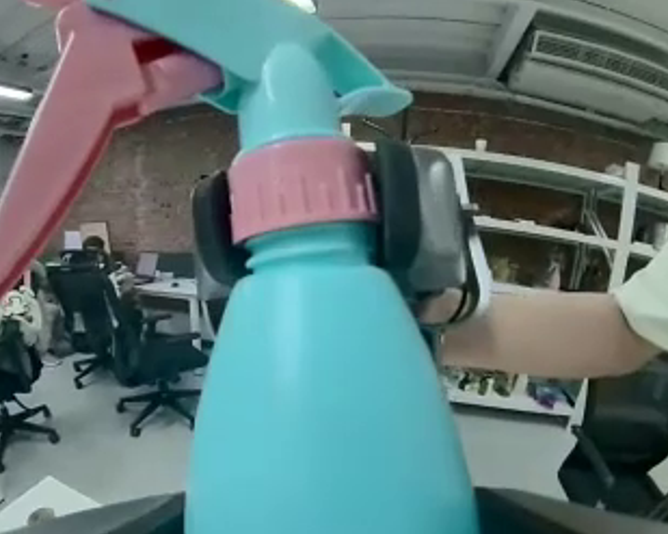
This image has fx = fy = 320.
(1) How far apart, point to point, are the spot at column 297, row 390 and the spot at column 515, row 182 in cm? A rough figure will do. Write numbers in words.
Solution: Two hundred ninety-seven centimetres.
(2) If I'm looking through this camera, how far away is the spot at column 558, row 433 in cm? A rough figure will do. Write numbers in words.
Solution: One hundred ninety-nine centimetres.
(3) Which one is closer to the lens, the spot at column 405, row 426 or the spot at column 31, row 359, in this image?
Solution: The spot at column 405, row 426.
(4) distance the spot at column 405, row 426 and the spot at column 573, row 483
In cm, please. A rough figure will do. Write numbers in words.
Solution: One hundred fifty-four centimetres.
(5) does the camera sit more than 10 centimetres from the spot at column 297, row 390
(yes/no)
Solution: No.
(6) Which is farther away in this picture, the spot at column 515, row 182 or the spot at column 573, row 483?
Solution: The spot at column 515, row 182.
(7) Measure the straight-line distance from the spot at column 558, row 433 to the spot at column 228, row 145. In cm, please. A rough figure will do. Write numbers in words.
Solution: Three hundred seventy-eight centimetres.
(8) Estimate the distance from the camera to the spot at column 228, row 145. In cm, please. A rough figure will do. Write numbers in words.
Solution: Three hundred five centimetres.
